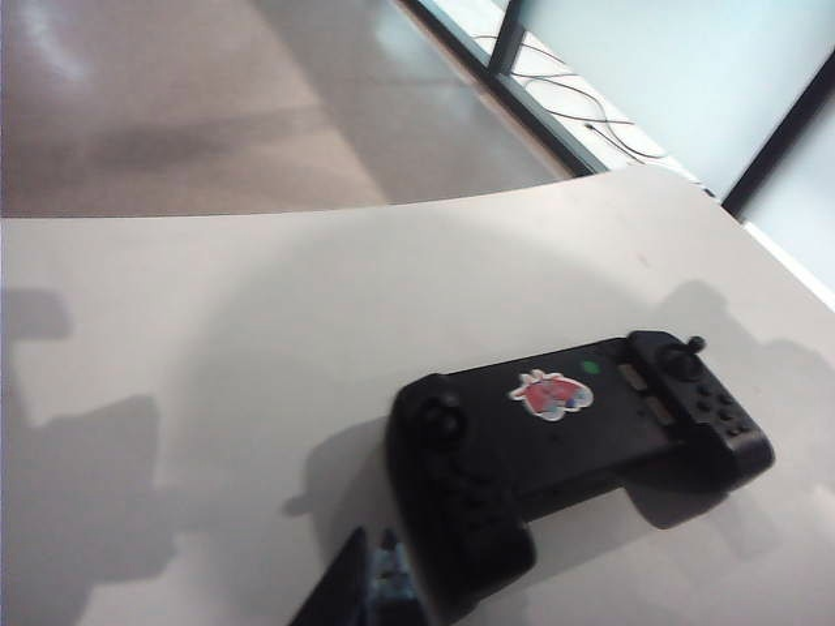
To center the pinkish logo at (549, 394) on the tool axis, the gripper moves 7.7 cm right and 12.6 cm down.
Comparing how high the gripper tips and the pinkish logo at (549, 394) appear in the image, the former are lower.
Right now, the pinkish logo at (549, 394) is 25.9 cm from the gripper tips.
